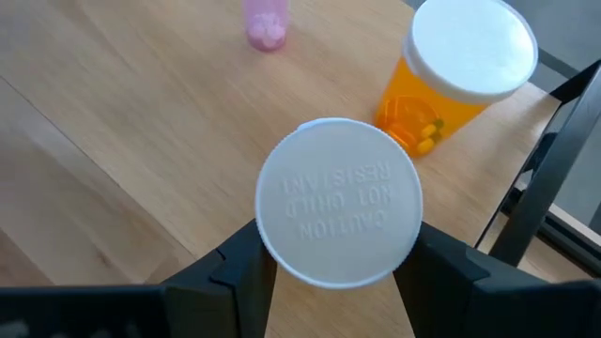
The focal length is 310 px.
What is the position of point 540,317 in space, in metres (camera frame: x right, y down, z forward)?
(0.034, 0.021, 0.043)

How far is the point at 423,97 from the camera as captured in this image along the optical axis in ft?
0.37

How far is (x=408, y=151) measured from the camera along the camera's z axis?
157mm

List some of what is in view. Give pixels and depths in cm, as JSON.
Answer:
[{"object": "white cap", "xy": [340, 201], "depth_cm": 8.0}]

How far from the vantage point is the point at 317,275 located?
0.252 ft

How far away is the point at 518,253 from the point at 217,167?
0.14 meters

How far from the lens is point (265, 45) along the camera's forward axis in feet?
0.57

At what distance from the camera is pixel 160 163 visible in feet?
0.49

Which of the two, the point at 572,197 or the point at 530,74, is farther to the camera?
the point at 572,197

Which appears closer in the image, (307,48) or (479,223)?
(479,223)

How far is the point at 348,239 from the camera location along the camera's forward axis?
7.8 cm

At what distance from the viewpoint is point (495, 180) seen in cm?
15.7

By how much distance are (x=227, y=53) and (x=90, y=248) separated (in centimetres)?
22.6

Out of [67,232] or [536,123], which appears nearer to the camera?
[536,123]

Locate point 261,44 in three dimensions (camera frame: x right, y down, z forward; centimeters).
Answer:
(-2.5, -7.1, 17.2)

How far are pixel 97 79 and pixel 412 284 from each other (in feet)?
0.59

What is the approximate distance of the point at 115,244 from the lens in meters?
0.28

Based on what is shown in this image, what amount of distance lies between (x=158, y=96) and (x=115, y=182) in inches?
1.97
